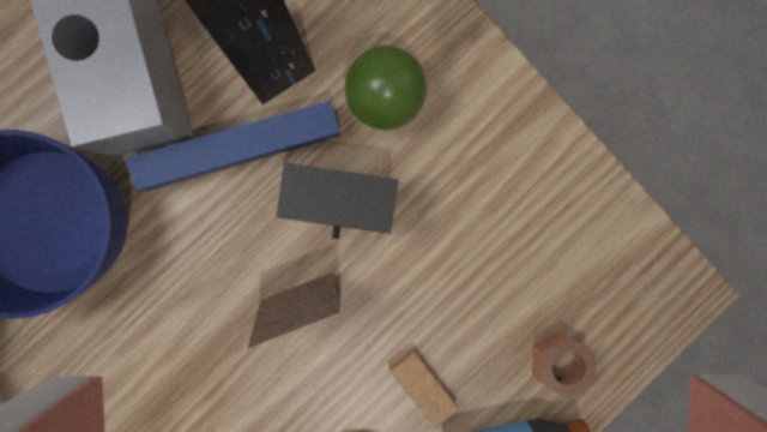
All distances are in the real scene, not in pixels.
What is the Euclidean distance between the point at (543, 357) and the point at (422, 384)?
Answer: 8.7 centimetres.
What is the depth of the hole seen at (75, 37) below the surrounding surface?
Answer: 4.3 centimetres.
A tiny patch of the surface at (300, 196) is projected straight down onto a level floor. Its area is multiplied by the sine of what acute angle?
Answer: 90 degrees.
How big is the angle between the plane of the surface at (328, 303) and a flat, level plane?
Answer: 80 degrees.
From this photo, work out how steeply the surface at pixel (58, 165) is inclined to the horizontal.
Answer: 0 degrees.
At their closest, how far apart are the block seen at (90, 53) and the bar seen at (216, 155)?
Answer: 0.5 centimetres.
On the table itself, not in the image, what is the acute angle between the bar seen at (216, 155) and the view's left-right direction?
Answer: 16 degrees.
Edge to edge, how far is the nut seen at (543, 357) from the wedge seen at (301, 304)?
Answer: 14.7 centimetres.
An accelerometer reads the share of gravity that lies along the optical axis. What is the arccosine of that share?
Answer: 4 degrees.
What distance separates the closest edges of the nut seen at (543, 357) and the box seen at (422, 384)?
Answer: 6.0 centimetres.
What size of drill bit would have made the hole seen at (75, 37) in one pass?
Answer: 2.7 centimetres.
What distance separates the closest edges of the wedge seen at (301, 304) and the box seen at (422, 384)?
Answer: 6.5 centimetres.
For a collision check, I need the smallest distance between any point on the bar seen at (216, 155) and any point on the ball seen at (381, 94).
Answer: 1.0 centimetres.
